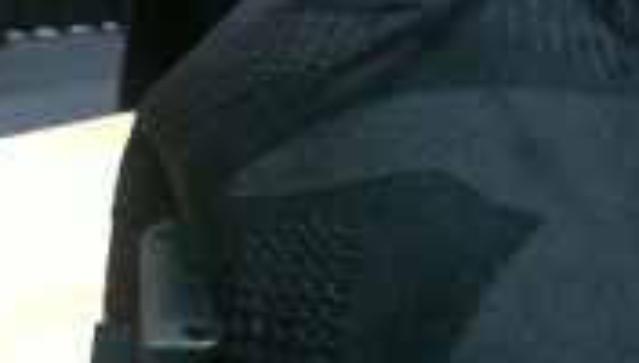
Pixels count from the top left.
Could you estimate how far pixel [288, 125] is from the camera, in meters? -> 0.089 m.
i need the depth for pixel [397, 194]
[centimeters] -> Pixel [397, 194] sits about 7.9 cm away.
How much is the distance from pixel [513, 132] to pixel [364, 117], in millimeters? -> Looks like 14 mm.
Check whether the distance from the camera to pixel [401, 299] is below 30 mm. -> No.
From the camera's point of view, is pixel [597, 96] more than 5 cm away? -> Yes.
